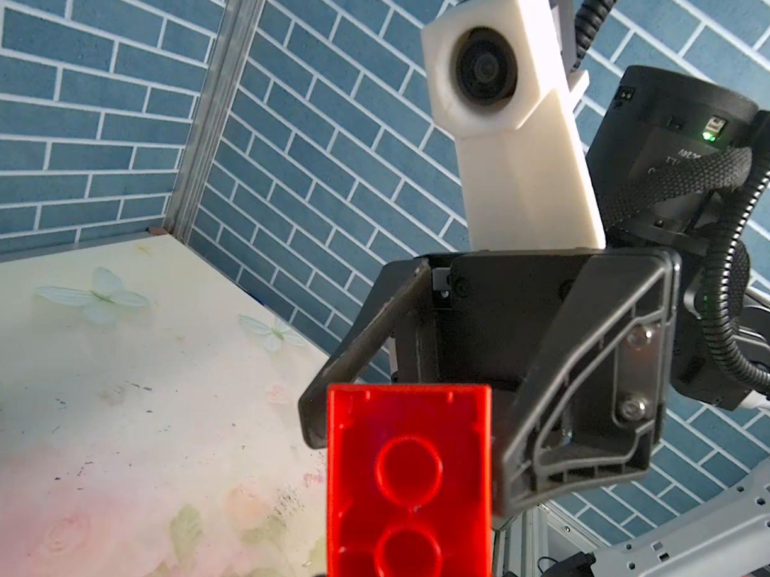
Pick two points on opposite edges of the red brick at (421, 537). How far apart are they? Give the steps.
Physical size ≈ 3.0 cm
Opposite edges: (327, 537), (491, 537)
Apparent size = 491 - 327 = 164 px
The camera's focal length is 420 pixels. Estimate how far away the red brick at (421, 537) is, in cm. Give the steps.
Distance = focal length · physical size / apparent size = 420 · 3.0 / 164 = 7.7 cm
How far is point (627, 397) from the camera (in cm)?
13.8
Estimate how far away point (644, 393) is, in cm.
13.7
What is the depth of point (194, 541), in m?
0.392
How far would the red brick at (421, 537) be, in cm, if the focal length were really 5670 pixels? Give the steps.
Distance = focal length · physical size / apparent size = 5670 · 3.0 / 164 = 103.7 cm
